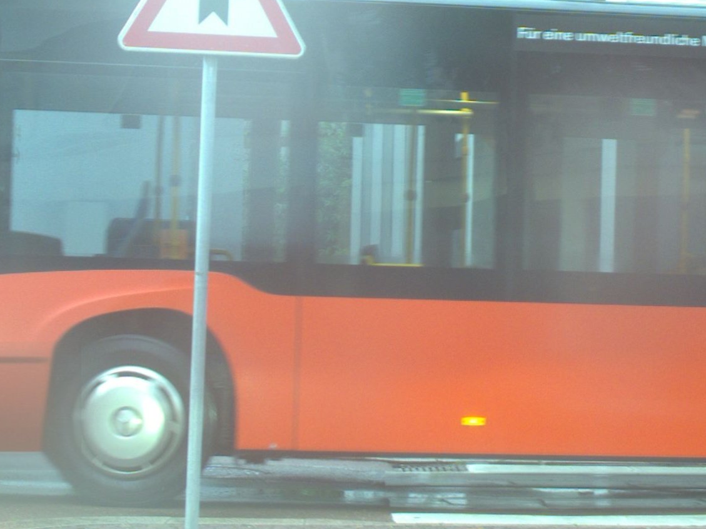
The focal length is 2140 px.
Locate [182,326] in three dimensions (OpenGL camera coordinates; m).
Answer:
(-0.95, -0.34, -11.94)

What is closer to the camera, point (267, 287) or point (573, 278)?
point (267, 287)

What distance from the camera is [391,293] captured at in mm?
9547

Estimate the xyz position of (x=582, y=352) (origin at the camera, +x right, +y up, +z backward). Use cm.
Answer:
(127, -49, -1183)

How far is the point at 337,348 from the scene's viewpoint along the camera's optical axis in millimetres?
11624

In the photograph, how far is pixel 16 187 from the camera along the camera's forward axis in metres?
11.4

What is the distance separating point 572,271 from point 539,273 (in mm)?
202

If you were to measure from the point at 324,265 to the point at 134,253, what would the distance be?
1.02 m

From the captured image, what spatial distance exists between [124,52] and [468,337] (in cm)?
301

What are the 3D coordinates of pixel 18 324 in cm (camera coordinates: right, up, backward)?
(-177, -32, -1139)

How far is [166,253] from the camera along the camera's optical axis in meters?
11.7

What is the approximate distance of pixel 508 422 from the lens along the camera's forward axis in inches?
450

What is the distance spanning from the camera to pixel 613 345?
38.8ft

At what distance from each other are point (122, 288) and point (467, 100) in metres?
2.13

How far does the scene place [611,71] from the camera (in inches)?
466

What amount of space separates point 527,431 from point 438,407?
1.66 feet

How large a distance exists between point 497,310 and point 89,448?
92.2 inches

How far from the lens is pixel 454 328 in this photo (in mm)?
11686

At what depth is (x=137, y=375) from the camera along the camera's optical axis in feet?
37.9

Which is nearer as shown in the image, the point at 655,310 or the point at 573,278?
the point at 655,310

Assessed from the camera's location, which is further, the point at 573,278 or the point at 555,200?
the point at 573,278
